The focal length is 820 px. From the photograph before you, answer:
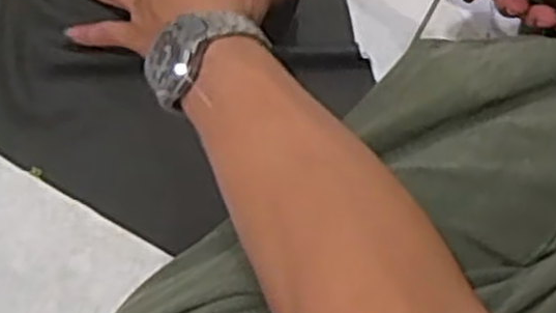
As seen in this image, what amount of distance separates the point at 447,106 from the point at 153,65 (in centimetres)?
16.2

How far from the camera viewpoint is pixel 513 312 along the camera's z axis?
0.375m

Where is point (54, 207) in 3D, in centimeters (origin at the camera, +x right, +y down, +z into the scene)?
(-14.6, 3.3, 59.6)

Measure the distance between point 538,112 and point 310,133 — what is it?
5.24 inches

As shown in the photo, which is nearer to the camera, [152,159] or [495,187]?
[495,187]

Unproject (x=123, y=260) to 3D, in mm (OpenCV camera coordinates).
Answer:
(-100, 68, 588)

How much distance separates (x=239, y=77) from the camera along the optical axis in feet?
1.402

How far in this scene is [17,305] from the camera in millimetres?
594

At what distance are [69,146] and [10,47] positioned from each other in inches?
3.26

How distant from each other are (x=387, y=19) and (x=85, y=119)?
0.219 m

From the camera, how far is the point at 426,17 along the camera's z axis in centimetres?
57.7

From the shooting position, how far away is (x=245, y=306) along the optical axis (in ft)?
1.300

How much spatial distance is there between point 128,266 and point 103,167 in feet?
0.227

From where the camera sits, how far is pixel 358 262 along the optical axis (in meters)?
0.332

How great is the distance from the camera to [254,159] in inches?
15.62

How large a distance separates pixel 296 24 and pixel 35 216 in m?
0.217

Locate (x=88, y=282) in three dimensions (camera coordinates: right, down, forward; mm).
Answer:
(-122, 82, 591)

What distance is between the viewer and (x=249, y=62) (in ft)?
1.433

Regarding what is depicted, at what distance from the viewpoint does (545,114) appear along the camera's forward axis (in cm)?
43.5
